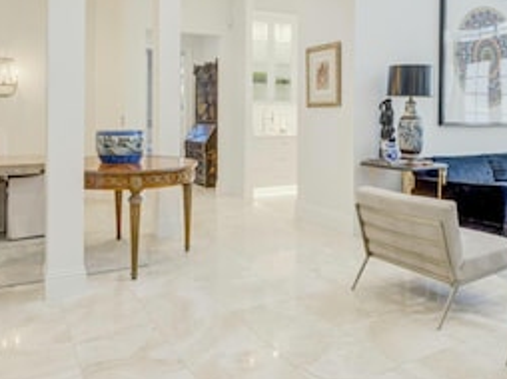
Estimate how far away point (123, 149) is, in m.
3.508
